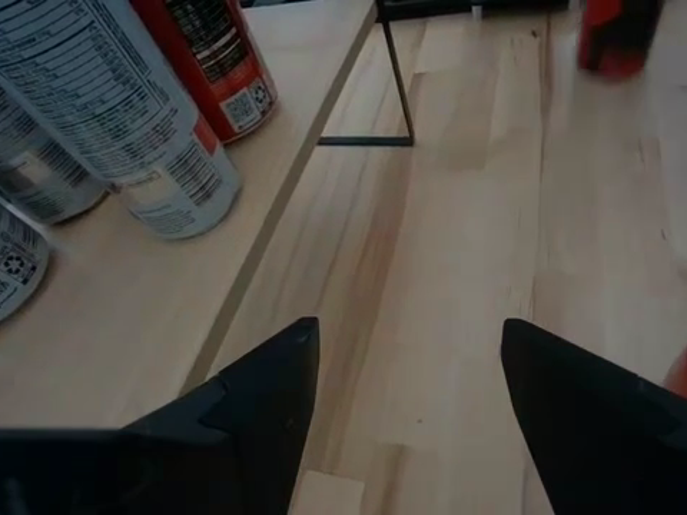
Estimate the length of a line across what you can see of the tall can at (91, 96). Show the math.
True span ≈ 5.3 cm
Opposite edges: (54, 134), (149, 37)
Span in the image = √((149 − 54)² + (134 − 37)²) = 136 px
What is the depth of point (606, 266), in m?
0.33
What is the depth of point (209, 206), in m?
0.23
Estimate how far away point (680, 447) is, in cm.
5.4
